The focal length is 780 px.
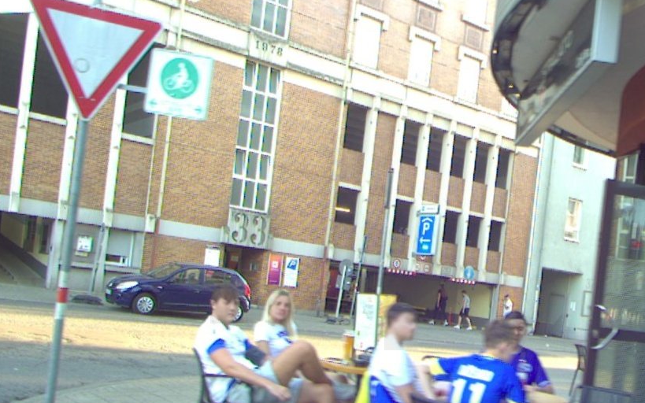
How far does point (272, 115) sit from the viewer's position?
28952mm

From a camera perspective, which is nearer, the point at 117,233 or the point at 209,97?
the point at 209,97

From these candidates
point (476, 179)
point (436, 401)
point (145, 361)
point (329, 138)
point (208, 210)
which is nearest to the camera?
point (436, 401)

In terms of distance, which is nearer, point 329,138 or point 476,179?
point 329,138

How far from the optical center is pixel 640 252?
255 inches

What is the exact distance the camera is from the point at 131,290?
2185 centimetres

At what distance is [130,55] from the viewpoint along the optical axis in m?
5.57

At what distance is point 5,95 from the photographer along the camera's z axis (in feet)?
118

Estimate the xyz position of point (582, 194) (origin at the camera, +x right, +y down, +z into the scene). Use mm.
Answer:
(12618, -431, 36817)

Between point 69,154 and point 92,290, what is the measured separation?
4.36 metres

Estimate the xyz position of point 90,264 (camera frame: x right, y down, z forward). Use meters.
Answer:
(-7.04, 1.97, 25.39)

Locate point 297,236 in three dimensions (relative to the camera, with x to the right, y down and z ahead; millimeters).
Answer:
(-876, 1271, 29066)

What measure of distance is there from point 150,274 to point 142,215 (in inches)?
137

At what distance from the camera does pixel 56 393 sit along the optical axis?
865 cm

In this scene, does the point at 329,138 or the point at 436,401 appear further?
the point at 329,138

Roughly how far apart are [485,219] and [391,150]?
561 centimetres

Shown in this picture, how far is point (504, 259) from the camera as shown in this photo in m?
34.4

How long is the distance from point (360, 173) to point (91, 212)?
1005cm

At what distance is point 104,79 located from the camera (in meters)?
5.53

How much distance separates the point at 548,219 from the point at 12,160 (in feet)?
73.6

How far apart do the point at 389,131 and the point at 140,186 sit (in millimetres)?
10105

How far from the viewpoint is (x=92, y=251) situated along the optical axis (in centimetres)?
2567

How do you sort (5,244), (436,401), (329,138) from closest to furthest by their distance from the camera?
(436,401), (329,138), (5,244)
